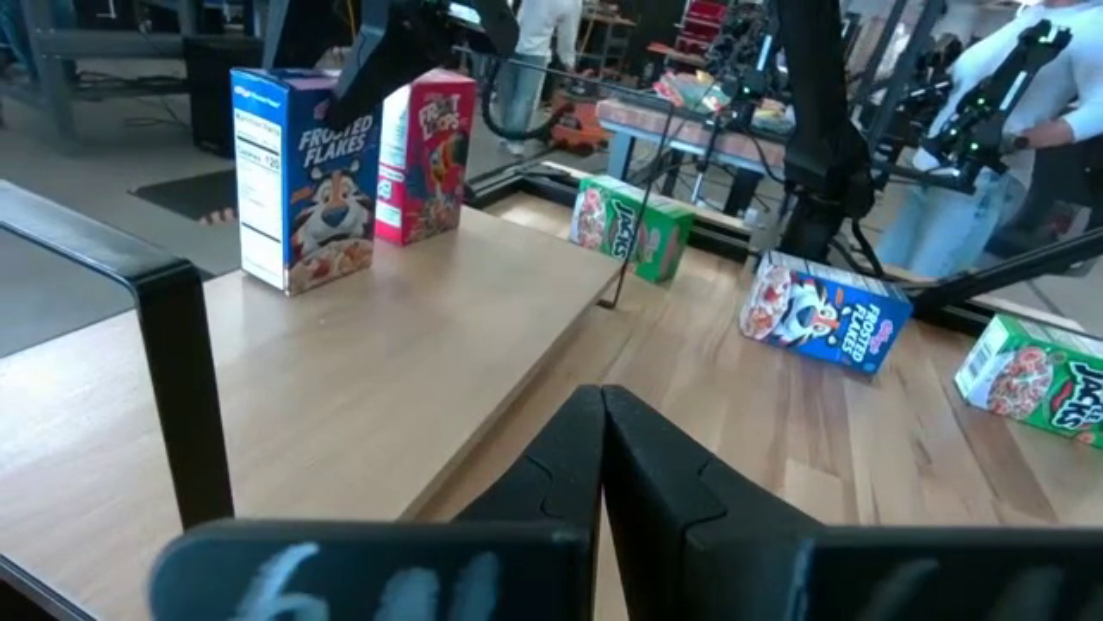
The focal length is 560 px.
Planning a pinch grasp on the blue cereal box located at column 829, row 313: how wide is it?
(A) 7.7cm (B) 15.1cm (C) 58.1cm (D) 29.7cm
(A)
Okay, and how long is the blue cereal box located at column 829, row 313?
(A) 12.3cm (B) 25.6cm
(A)
